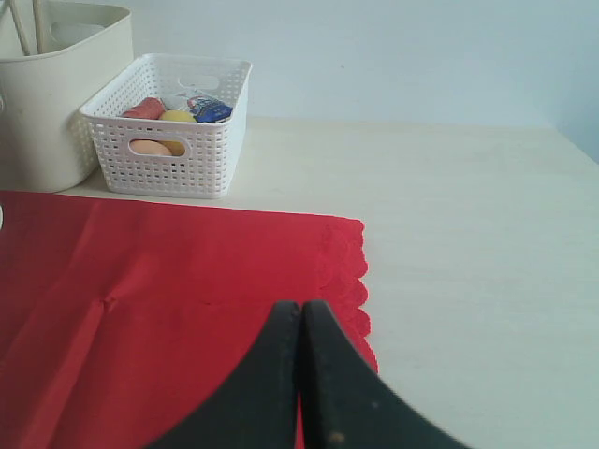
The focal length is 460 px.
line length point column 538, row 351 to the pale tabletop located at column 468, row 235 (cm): 14
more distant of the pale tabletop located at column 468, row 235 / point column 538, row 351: pale tabletop located at column 468, row 235
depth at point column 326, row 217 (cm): 45
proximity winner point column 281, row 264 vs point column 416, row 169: point column 281, row 264
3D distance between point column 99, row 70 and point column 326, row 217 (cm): 28
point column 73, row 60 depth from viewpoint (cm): 44
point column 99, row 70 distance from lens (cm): 49
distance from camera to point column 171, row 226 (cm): 43
